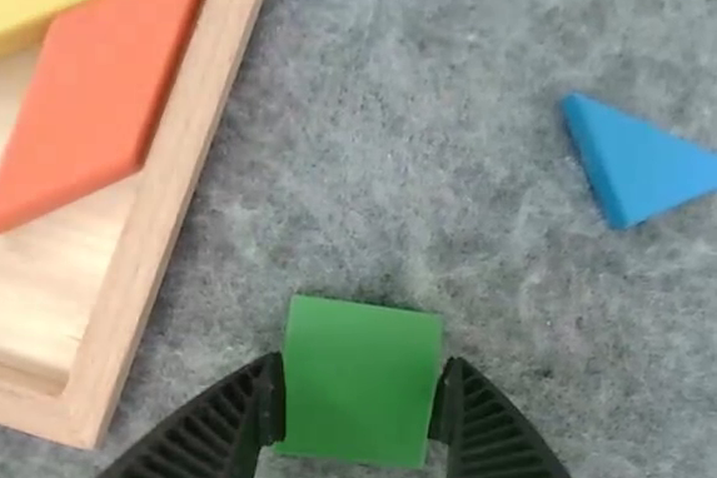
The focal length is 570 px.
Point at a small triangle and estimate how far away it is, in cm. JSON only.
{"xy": [642, 172], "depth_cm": 13.6}
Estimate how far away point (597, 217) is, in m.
0.143
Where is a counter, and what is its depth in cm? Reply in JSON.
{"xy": [442, 147], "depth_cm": 14.1}
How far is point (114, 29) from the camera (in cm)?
12.6
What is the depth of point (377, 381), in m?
0.130
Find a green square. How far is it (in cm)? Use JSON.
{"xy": [362, 378], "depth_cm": 12.9}
